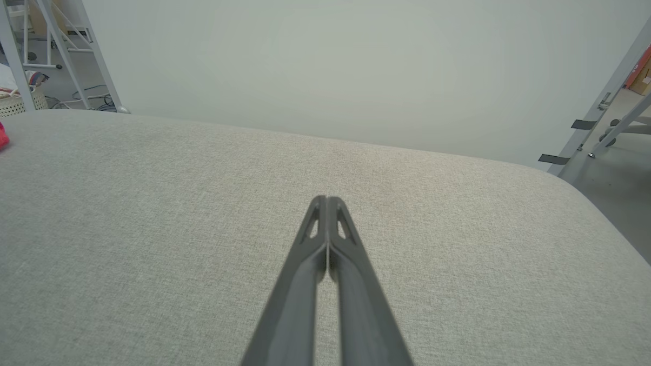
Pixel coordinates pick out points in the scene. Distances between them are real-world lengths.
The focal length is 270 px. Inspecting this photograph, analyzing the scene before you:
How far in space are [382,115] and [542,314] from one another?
1.585 ft

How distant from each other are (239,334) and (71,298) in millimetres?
145

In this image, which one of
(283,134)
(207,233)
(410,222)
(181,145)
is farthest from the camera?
(283,134)

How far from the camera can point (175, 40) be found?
0.597m

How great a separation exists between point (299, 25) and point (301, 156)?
321mm

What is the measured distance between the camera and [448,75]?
1.792 ft

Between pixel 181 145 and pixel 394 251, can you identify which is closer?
pixel 394 251

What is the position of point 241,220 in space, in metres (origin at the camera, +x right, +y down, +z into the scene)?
(-0.088, 0.039, 0.276)

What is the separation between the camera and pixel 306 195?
0.317 m

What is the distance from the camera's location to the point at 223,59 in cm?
60.6

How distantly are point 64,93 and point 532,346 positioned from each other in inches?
83.65

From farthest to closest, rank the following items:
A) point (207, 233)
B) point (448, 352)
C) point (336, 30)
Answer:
point (336, 30)
point (207, 233)
point (448, 352)

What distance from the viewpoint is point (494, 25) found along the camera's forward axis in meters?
0.479

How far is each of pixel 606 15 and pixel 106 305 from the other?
2.656ft

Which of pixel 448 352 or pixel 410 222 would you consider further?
pixel 410 222

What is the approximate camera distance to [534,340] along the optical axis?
0.695 ft

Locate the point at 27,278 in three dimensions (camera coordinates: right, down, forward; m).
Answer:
(-0.260, 0.083, 0.211)

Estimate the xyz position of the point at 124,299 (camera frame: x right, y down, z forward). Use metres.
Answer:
(-0.164, 0.095, 0.207)

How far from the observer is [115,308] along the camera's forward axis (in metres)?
0.201

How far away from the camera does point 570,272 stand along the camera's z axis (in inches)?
10.66

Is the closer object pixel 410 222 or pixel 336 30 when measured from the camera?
pixel 410 222

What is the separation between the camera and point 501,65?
519 mm

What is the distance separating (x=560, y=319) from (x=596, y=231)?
0.607ft
